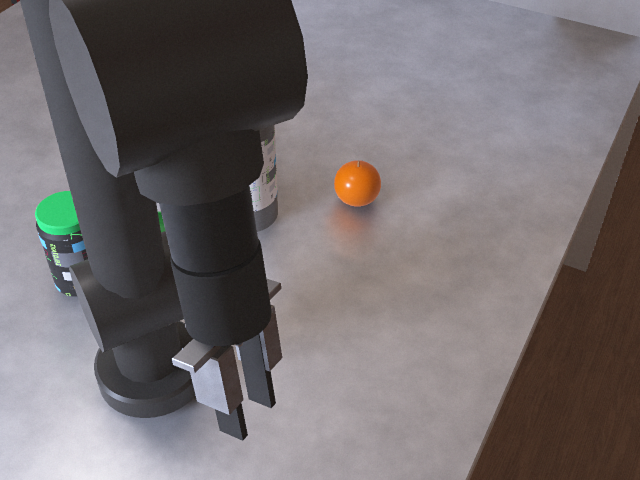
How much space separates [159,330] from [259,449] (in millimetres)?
176

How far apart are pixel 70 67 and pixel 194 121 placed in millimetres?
81

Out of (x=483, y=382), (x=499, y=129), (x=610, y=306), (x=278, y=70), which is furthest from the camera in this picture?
(x=610, y=306)

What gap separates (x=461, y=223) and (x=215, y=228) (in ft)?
2.488

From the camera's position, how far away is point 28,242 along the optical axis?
1.155m

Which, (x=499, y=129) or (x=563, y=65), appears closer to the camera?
(x=499, y=129)

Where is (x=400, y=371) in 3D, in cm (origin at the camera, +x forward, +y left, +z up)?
(99.9, -9.8, -16.0)

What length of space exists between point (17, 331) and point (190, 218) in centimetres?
66.0

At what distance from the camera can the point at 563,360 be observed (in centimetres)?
179.4

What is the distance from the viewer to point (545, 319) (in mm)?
1877

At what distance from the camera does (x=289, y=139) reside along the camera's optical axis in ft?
4.353

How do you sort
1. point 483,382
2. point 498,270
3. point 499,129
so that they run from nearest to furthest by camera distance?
point 483,382 < point 498,270 < point 499,129

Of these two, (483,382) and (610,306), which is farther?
(610,306)

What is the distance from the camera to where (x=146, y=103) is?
0.398 meters

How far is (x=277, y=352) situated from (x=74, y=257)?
52.3cm

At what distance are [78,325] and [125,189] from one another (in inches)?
14.72

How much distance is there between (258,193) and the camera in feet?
3.690

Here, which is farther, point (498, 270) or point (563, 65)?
point (563, 65)

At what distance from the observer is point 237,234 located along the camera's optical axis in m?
0.487

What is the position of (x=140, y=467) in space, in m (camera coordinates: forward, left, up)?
(0.905, 0.198, -0.251)

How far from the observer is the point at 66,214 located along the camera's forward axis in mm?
1008

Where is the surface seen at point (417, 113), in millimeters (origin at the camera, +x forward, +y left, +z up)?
(1379, -164, 213)

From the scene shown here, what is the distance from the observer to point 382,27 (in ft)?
5.180
